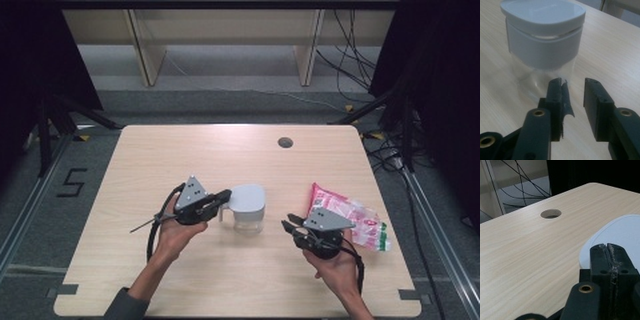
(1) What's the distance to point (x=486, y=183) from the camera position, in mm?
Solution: 1580
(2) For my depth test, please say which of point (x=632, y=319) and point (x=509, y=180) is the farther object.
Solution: point (x=509, y=180)
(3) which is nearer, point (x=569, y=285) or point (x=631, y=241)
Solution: point (x=631, y=241)
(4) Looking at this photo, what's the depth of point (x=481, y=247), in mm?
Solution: 359
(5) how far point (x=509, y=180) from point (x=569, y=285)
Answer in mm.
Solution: 1596
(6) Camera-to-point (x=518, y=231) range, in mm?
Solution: 394
